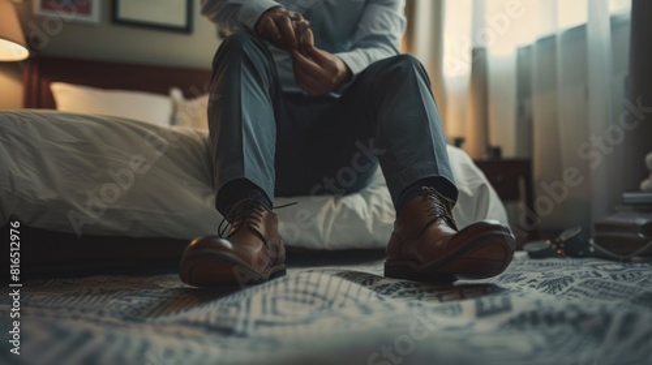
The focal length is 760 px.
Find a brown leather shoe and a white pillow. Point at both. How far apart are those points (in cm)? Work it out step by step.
Brown leather shoe: at (444, 244), depth: about 145.6 cm
White pillow: at (112, 103), depth: about 363.6 cm
Difference in the image plane: about 134.2 cm
Depth difference = 363.6 - 145.6 = 218.0 cm
Distance = sqrt(difference in the image plane^2 + depth difference^2) = sqrt(134.2^2 + 218.0^2) = 256.0 cm
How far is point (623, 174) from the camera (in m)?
2.72
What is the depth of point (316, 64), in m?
1.81
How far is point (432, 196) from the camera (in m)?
1.57
